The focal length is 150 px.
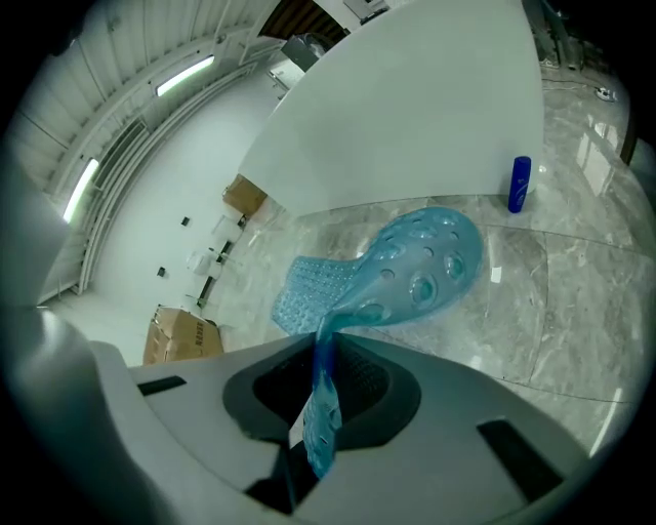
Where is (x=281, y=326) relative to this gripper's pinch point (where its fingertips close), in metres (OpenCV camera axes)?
(-0.224, 0.284, 0.615)

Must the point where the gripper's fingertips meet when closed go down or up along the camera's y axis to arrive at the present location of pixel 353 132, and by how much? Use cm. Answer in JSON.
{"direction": "up", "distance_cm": 45.5}

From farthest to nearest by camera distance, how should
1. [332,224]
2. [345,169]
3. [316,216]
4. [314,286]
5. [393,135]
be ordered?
[316,216] > [332,224] > [314,286] > [345,169] > [393,135]

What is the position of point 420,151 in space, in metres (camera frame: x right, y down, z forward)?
(0.277, -0.321, 0.362)

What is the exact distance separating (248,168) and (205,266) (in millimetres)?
2356

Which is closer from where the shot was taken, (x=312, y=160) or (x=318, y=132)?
(x=318, y=132)

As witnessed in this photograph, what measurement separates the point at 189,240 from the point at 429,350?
3.873 meters

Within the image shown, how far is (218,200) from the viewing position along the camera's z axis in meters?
2.780

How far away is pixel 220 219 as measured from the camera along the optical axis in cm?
235.0

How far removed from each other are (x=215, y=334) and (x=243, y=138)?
3.908 metres

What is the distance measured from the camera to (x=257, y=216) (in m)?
2.349

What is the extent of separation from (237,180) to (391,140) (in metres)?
2.887

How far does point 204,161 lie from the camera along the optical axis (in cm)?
238.4

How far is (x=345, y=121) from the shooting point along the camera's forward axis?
0.377 metres

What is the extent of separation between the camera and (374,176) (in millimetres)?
544

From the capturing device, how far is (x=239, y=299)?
4.184 feet

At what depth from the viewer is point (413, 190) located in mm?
512

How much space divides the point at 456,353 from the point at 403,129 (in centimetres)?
59.8

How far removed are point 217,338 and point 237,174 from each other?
128.68 inches

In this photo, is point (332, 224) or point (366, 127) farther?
point (332, 224)

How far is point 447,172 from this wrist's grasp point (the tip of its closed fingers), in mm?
566

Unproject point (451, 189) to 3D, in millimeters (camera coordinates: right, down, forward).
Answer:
(423, -239, 416)

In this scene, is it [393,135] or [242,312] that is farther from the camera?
[242,312]

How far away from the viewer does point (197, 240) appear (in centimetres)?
265.5

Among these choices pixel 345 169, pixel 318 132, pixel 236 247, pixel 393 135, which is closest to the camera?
pixel 393 135

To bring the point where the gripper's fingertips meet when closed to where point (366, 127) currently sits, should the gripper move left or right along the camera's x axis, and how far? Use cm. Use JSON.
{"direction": "right", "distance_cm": 12.4}

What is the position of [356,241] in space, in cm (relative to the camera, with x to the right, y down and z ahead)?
(12.6, -7.8, 66.5)
